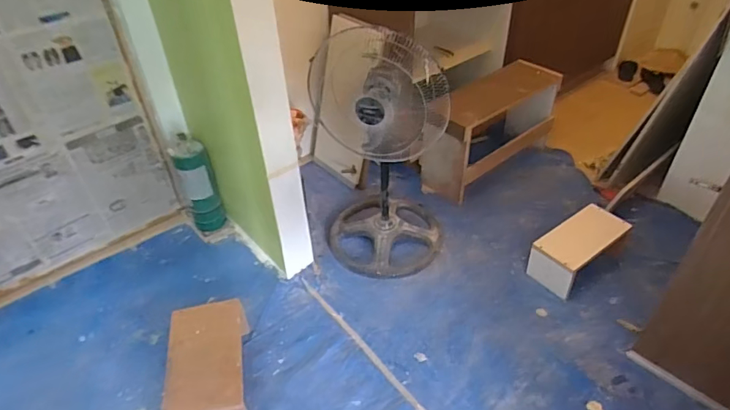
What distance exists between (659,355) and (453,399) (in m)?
0.656

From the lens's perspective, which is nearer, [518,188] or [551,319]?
[551,319]

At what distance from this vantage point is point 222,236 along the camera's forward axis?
2.061 m

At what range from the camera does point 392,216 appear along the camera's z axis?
6.598ft

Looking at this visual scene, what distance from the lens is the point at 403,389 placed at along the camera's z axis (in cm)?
150.0

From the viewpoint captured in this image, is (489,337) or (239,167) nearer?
(489,337)

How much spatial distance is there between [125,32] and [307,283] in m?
1.140

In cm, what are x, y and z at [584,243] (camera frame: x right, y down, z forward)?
(82.3, 14.6, 178.7)

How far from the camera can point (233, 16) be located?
1.281 meters

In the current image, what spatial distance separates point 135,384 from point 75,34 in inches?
47.22

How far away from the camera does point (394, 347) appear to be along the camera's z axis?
1.643 metres

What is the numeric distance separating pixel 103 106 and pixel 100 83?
0.278ft

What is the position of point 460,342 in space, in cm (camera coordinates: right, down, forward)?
(32.7, 47.5, 163.8)

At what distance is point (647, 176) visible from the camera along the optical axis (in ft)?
6.801

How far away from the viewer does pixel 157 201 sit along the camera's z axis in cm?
210.8

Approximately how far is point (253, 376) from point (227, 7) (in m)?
1.137

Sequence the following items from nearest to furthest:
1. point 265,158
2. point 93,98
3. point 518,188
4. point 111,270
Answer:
point 265,158 < point 93,98 < point 111,270 < point 518,188

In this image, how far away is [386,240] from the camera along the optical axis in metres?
1.962

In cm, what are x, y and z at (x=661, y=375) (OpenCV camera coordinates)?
(91.4, 52.5, 146.8)

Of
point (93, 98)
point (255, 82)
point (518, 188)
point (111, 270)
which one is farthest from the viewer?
point (518, 188)

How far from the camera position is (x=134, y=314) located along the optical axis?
69.86 inches

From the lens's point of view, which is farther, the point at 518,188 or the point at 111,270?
the point at 518,188

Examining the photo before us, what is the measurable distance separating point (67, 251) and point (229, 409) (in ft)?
3.486
